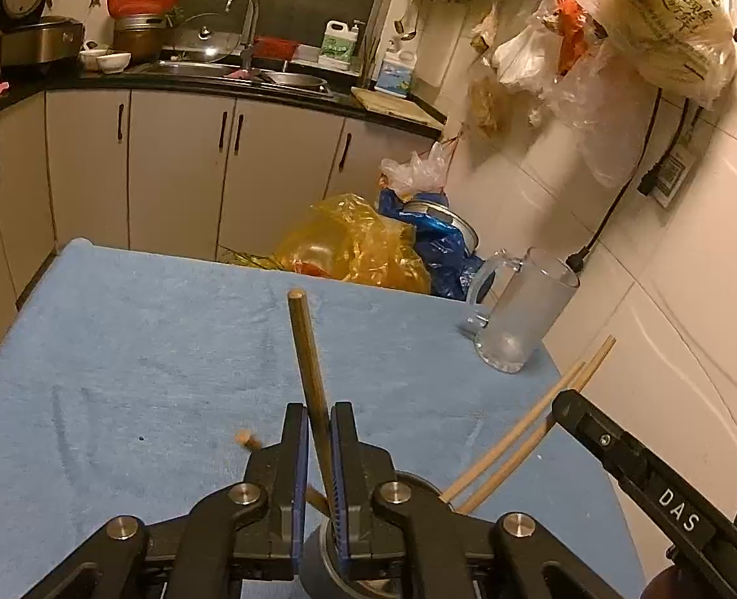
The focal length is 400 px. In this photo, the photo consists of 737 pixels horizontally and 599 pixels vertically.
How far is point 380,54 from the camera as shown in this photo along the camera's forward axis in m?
1.48

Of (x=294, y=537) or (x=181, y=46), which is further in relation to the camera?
(x=181, y=46)

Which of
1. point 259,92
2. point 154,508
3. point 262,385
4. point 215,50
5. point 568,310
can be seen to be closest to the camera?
point 154,508

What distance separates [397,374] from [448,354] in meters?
0.09

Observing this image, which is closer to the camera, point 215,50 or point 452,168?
point 452,168

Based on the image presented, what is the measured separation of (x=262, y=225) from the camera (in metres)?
1.42

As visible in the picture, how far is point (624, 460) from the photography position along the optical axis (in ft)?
0.41

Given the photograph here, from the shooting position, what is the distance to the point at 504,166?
93.6 centimetres

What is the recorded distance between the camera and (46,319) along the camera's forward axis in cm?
30.9

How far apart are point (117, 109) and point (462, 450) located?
4.472ft

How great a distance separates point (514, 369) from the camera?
1.642 ft

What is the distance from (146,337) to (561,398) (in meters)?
0.36

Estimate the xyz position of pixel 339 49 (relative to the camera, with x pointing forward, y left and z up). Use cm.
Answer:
(151.4, 9.7, 111.4)

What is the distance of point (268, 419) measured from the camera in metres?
0.33

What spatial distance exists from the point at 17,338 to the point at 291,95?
1111 mm

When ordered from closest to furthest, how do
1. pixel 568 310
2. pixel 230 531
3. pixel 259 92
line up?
pixel 230 531 → pixel 568 310 → pixel 259 92

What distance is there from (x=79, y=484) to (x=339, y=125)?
1247 mm

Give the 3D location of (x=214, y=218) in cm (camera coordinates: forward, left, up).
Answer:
(136.4, 56.1, 30.4)

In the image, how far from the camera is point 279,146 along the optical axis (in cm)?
123.6

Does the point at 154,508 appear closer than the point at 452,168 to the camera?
Yes

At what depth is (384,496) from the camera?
80 mm

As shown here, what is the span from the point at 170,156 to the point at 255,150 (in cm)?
30.2

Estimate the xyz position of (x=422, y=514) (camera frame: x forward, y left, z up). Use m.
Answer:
(0.074, -0.012, -0.044)
